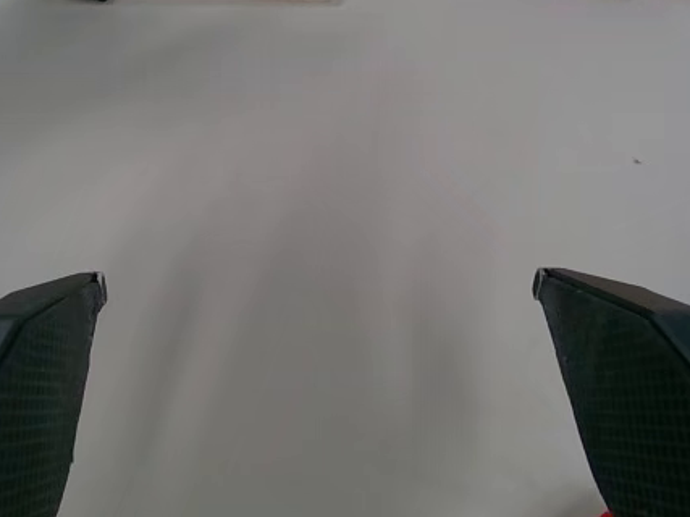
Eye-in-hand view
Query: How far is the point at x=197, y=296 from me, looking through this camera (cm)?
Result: 21.4 cm
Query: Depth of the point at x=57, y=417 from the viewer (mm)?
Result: 79 mm
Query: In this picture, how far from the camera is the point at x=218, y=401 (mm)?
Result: 186 mm
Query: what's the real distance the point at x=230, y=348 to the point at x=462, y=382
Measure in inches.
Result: 2.9 in
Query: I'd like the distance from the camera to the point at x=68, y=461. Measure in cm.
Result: 8.4 cm
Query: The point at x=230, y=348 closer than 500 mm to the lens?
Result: yep
